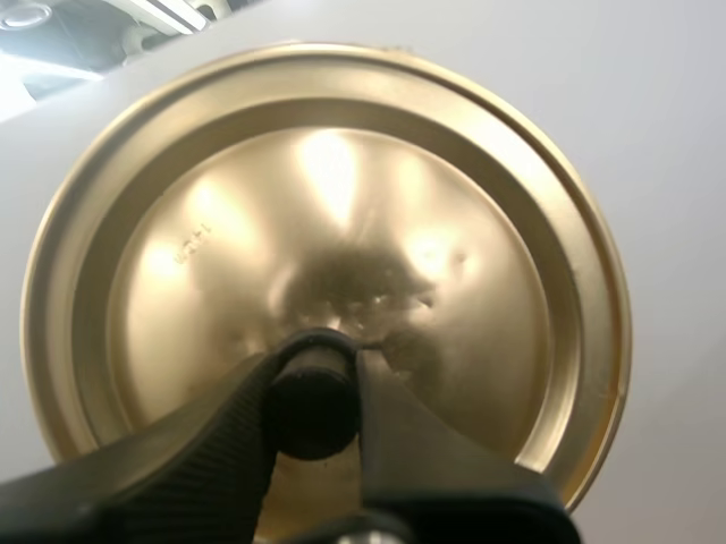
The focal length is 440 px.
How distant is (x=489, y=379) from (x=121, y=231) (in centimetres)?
11.7

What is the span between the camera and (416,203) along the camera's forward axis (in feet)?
0.418

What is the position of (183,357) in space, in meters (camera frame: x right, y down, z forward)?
(-0.057, 0.027, 0.134)

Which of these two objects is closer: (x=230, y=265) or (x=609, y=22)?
(x=230, y=265)

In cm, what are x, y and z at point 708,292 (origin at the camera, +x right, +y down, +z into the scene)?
(32.3, 2.2, 41.8)

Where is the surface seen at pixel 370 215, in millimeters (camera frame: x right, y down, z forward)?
(0, -16, 128)

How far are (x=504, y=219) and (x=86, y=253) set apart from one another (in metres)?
0.120

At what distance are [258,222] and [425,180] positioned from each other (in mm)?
50

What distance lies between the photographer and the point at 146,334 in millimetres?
133

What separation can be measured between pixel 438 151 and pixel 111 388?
121mm

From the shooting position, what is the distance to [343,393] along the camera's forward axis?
106mm

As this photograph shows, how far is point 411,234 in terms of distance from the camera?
0.128m

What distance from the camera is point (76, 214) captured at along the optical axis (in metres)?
0.122

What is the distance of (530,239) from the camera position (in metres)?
0.127

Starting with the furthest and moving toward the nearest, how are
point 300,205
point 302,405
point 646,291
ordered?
point 646,291
point 300,205
point 302,405

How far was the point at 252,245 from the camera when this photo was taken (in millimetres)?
130

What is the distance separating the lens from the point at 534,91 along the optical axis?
0.361 m

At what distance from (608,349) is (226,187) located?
0.395ft

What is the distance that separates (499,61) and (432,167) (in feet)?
0.928

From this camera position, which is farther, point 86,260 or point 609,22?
point 609,22

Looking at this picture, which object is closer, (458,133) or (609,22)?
(458,133)

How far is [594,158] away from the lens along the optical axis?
1.244 ft

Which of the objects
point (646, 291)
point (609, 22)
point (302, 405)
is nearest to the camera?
point (302, 405)
